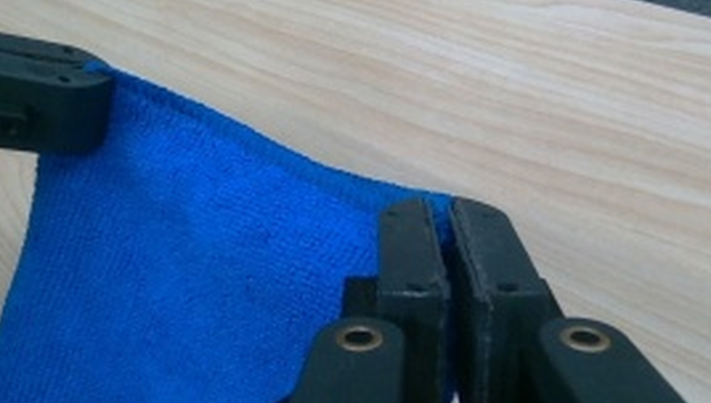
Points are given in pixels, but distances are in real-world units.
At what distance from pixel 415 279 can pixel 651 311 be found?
0.152m

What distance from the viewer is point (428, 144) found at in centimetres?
25.6

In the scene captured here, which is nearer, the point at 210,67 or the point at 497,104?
the point at 497,104

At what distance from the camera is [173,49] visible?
0.332m

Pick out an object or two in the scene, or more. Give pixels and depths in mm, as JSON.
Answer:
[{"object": "cloth", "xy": [187, 290], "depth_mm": 145}]

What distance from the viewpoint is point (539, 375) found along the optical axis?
66 mm

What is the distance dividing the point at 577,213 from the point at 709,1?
114.5 centimetres

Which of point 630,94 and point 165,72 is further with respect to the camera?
point 165,72

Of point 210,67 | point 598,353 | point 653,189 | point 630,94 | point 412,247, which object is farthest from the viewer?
point 210,67

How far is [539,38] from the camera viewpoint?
0.931 ft

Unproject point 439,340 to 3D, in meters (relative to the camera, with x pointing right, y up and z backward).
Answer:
(0.011, -0.019, -0.077)

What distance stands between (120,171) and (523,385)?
0.121 metres

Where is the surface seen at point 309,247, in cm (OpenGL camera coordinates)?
(-0.9, -0.9, -11.3)

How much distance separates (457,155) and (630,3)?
0.131 m

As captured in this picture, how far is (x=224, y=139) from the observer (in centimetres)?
14.5

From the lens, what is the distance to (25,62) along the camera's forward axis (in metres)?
0.148

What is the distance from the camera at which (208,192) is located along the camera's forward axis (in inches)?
5.64

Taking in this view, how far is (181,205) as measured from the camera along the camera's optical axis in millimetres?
146
